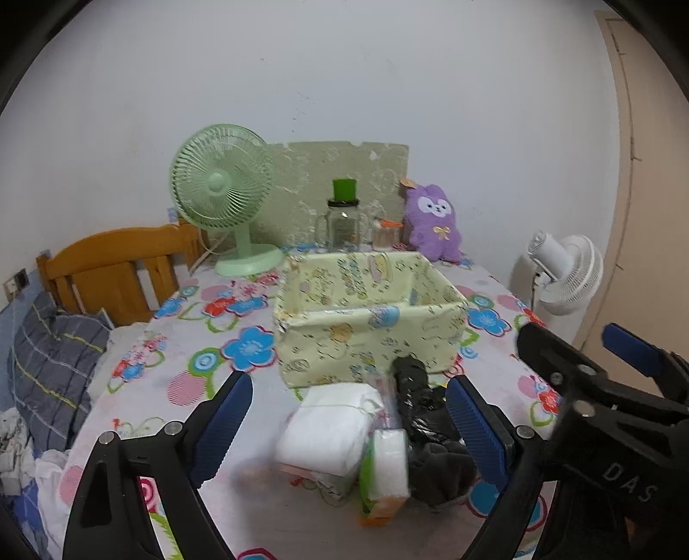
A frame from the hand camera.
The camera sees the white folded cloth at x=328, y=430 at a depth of 18.8 centimeters.
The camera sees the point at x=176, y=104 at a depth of 45.2 centimeters.
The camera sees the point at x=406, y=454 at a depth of 14.3 centimeters.
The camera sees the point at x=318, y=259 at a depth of 36.1 centimeters.
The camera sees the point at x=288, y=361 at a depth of 25.8 centimeters.
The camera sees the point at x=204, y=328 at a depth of 37.0 centimeters.
